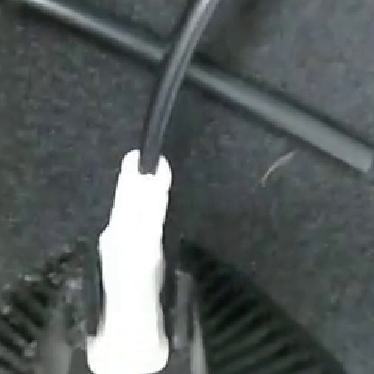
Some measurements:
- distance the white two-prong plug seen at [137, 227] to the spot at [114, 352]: 2.6 centimeters.
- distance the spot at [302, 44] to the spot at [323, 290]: 5.1 centimeters.
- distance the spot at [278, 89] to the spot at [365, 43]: 1.6 centimeters.
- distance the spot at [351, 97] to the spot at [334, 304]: 4.5 centimeters.
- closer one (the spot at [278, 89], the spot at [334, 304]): The spot at [278, 89].
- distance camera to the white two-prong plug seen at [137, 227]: 11.9 centimeters.
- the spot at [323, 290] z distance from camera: 13.8 centimeters.
